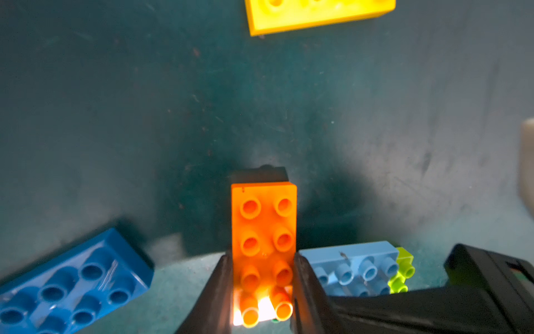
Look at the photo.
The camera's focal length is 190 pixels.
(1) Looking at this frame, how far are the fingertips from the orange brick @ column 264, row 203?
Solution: 34 millimeters
